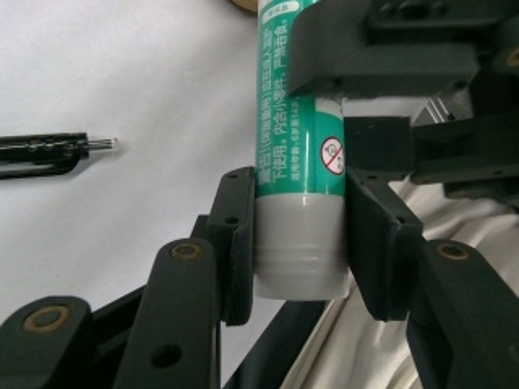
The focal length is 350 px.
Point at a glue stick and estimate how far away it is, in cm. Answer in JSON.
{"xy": [300, 122], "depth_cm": 8.8}
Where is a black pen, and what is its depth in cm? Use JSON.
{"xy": [12, 153], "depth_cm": 12.7}
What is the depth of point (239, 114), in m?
0.181
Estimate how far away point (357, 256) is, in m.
0.090
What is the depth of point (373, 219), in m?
0.080
